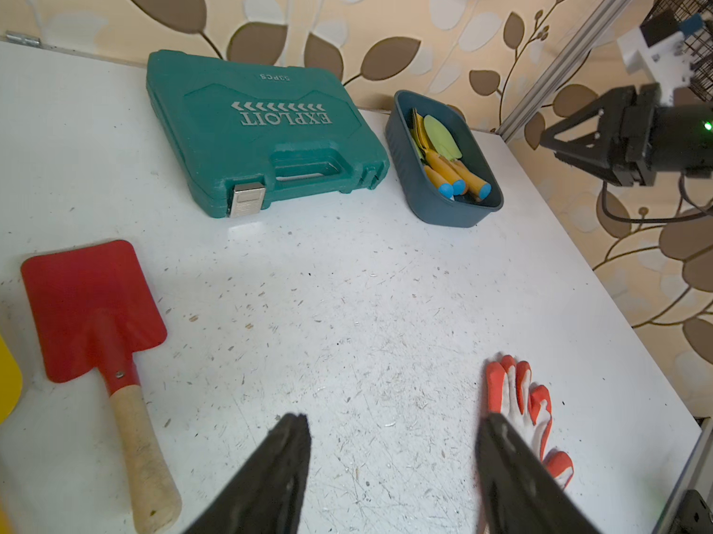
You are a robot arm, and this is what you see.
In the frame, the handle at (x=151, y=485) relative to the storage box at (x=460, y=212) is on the left.
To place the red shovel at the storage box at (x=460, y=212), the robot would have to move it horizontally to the right in the image.
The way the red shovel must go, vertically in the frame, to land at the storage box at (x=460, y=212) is up.
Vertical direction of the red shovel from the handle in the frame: up
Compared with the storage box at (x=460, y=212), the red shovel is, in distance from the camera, closer.
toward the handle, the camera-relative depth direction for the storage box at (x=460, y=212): closer
